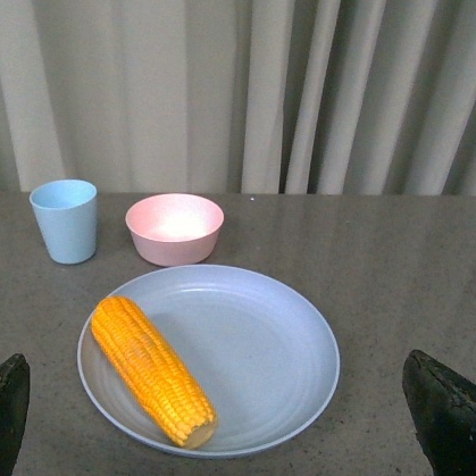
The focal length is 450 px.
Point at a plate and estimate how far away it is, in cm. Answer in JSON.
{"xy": [259, 348], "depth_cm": 42.5}
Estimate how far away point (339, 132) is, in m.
0.65
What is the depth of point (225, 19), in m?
0.59
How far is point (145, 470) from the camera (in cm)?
32.7
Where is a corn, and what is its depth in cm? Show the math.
Location: (158, 377)
Edges: (130, 388), (177, 354)
Apparent size = sqrt((177 - 130)^2 + (388 - 354)^2) = 58 px
Actual size ≈ 4.5 cm
Distance = focal length * actual size / apparent size = 450 * 4.5 / 58 = 34.9 cm
